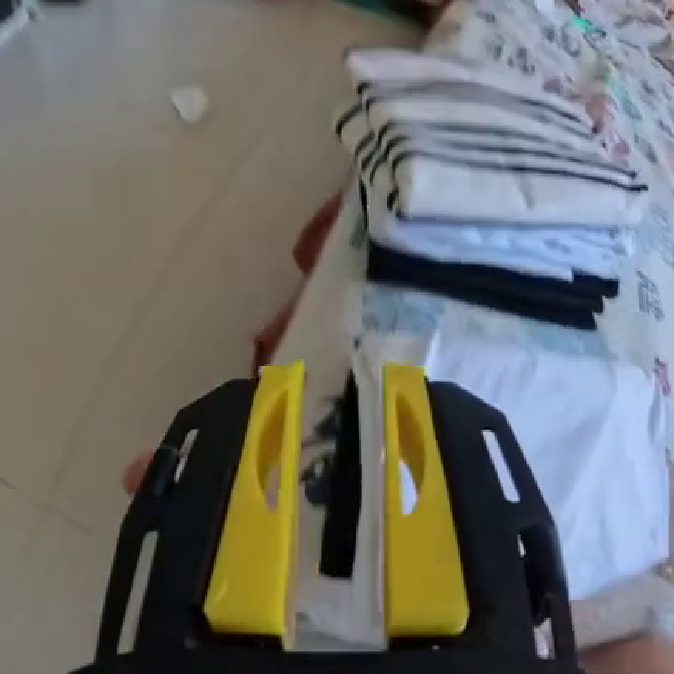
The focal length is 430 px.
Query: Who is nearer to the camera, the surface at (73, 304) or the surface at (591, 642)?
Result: The surface at (591, 642)
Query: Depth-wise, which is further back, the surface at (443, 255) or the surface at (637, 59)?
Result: The surface at (637, 59)
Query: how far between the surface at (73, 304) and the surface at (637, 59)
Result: 153.2 centimetres
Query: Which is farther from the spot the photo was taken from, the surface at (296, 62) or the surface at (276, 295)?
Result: The surface at (296, 62)
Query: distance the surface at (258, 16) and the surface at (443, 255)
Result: 132.1 centimetres
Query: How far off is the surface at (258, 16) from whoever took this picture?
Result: 116.7 centimetres
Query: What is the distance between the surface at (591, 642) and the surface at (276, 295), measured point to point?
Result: 74.8 centimetres
